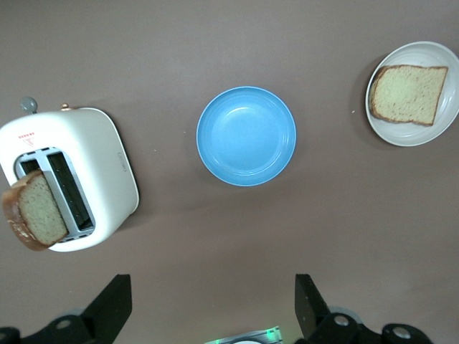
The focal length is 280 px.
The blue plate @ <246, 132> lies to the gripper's right.
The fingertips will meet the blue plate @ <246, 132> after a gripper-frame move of 3.9 cm right, 11.2 cm up and 41.6 cm forward.
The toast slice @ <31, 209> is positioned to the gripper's left.
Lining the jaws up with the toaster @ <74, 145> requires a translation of 22.6 cm left and 8.5 cm up.
